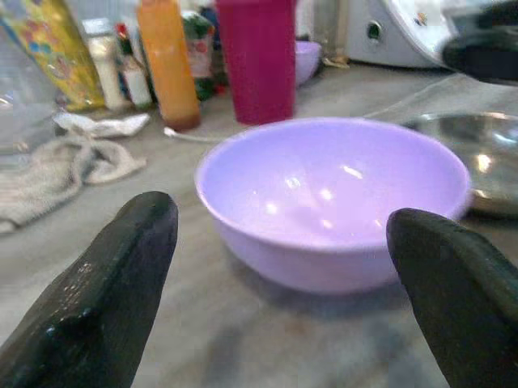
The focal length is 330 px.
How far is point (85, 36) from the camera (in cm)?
49.0
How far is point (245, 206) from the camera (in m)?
0.22
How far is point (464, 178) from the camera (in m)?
0.16
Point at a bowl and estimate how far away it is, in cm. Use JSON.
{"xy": [332, 195], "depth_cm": 24.4}
